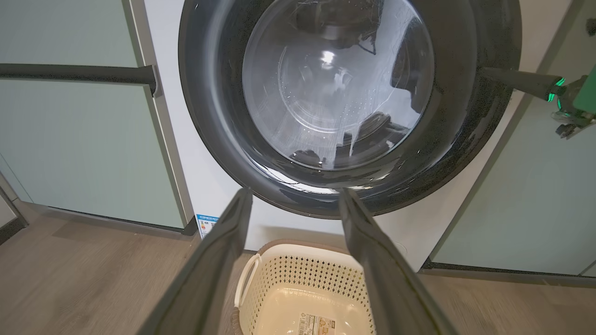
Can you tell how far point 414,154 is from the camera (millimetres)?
381
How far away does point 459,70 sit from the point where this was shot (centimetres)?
30.6
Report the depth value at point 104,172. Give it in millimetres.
548
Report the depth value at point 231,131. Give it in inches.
16.6
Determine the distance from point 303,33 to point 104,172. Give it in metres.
0.569
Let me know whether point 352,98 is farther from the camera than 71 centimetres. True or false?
false
